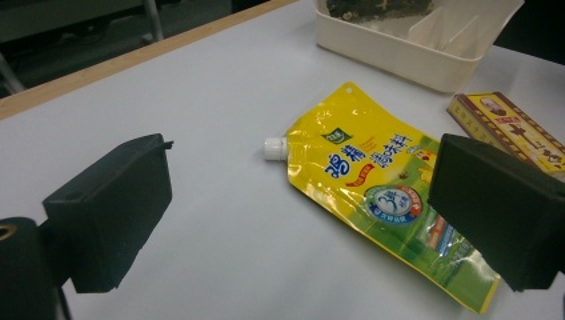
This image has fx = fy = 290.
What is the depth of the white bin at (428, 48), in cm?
35.9
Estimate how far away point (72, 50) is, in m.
1.695
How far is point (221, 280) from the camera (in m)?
0.192
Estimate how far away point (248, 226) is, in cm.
22.1
